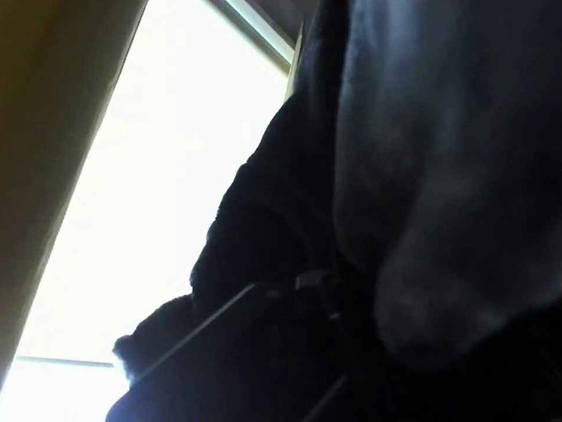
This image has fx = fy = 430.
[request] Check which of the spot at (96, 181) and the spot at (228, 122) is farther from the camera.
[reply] The spot at (228, 122).
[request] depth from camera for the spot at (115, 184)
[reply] 0.923 m.
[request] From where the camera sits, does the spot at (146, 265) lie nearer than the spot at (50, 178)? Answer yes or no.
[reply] No.
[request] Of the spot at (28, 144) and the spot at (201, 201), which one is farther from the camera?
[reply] The spot at (201, 201).
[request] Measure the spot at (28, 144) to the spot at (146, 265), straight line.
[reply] 0.447 m.
